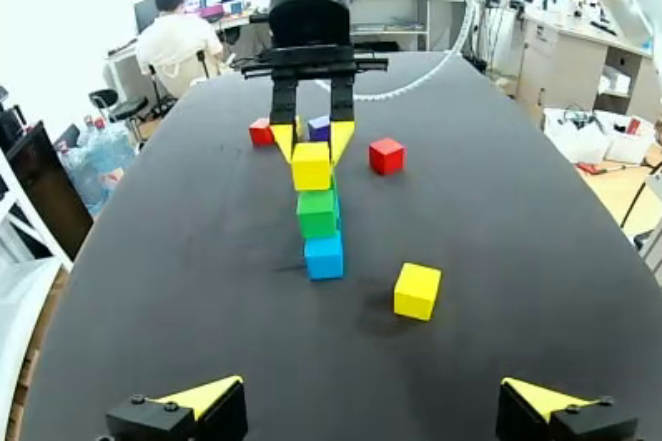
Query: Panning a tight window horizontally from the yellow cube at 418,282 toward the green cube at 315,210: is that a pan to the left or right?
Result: left
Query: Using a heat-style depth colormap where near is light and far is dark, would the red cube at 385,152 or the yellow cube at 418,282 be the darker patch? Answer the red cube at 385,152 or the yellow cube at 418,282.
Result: the red cube
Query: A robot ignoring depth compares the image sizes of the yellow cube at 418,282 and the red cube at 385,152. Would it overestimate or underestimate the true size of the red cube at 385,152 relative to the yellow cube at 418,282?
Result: underestimate
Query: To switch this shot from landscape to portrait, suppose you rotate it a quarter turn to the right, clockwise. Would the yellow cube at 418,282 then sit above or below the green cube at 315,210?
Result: below
